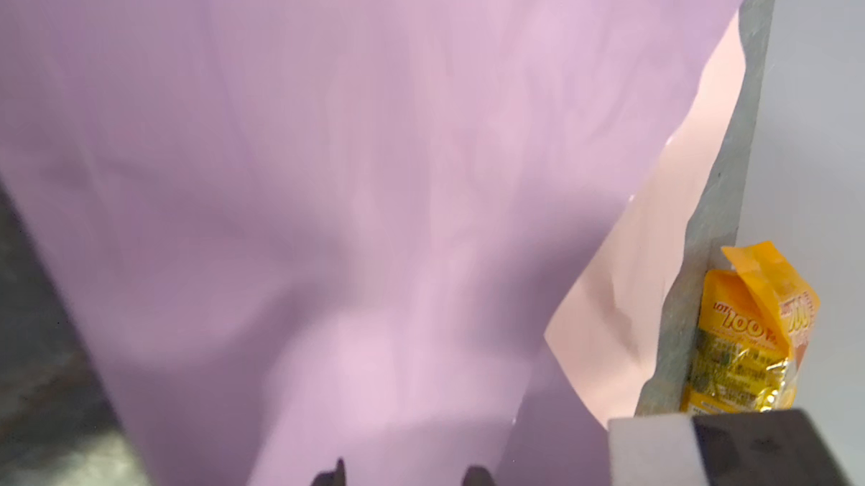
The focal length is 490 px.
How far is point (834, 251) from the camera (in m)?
0.453
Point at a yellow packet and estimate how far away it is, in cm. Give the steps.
Location: (760, 304)
Endpoints: (698, 322), (808, 342)
Apparent size = √((808 − 698)² + (342 − 322)²) = 112 px
Physical size ≈ 9.5 cm
Distance from the camera = focal length × physical size ÷ apparent size = 490 × 9.5 ÷ 112 = 41.6 cm
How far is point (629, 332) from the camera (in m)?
0.278
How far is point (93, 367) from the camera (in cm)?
9.4
